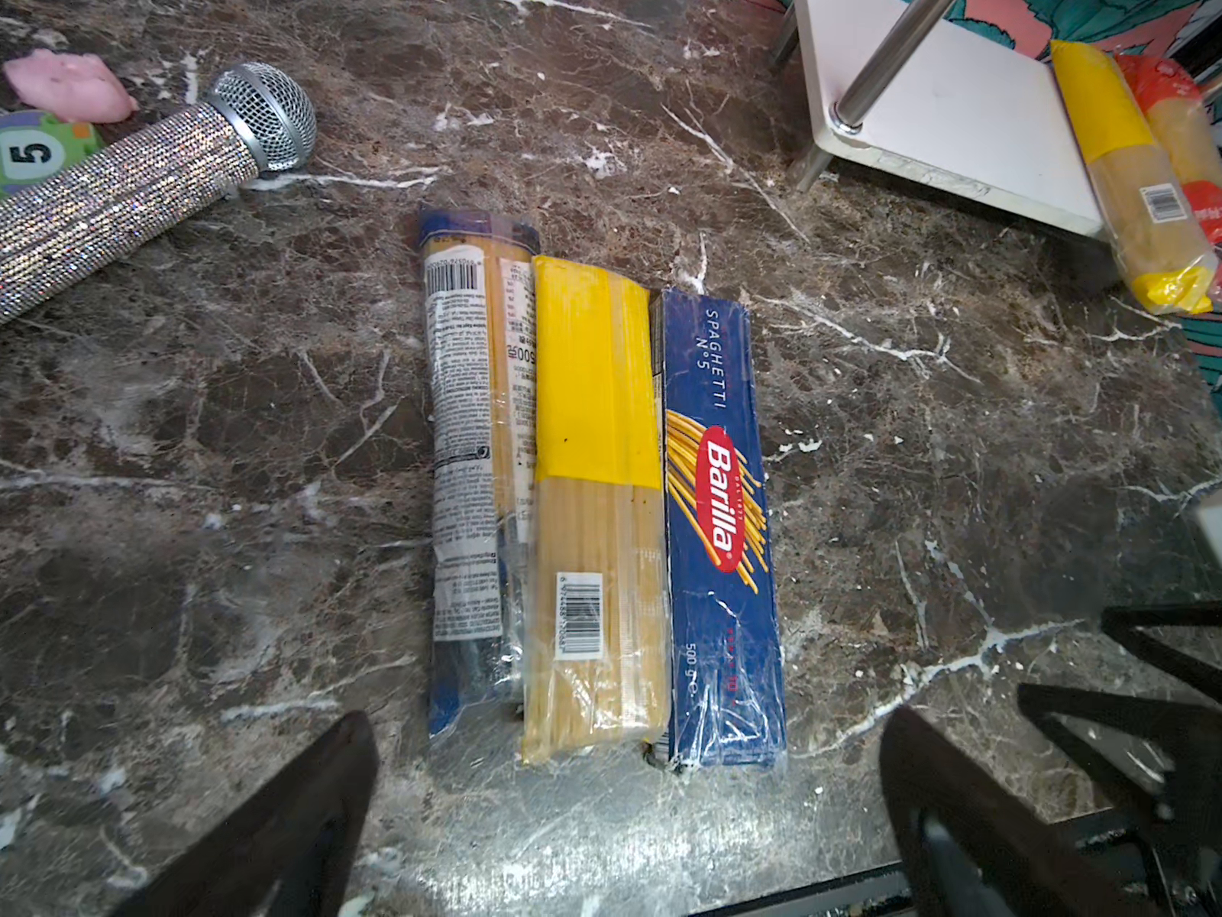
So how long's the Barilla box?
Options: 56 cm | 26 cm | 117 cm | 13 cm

26 cm

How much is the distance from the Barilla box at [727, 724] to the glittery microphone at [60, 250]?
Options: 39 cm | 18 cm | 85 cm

39 cm

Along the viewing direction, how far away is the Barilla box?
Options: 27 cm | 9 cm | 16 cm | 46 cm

27 cm

